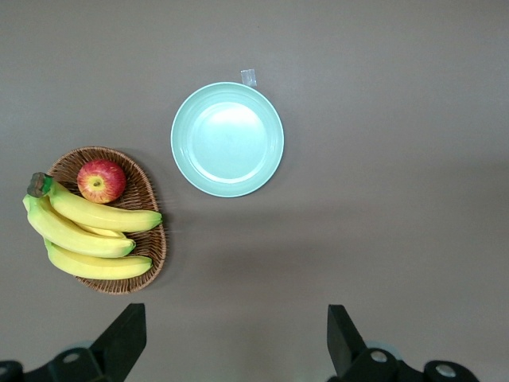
Turning the camera which way, right or left, would succeed in moving the red apple toward the centre of the frame?
=> left
Coming at the red apple from the side opposite the gripper: is that from the right or left in the image?
=> left
